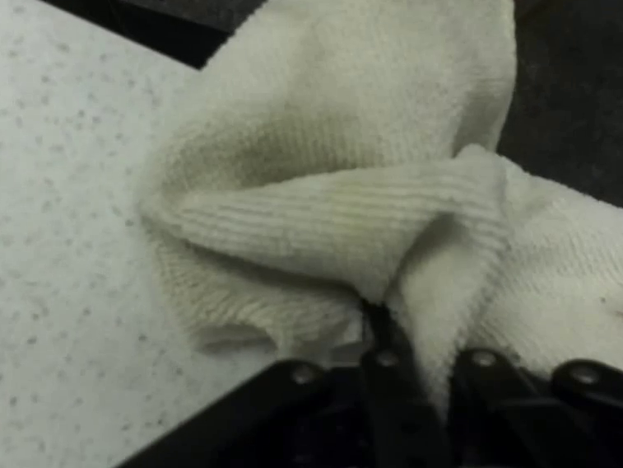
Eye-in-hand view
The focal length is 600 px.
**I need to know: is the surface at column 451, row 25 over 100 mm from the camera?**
Yes.

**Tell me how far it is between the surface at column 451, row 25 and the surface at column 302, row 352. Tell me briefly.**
Roughly 87 mm in a straight line.

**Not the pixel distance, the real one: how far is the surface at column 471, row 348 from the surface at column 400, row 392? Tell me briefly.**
approx 28 mm

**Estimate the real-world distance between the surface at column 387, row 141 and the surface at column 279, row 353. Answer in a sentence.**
It comes to 59 mm.

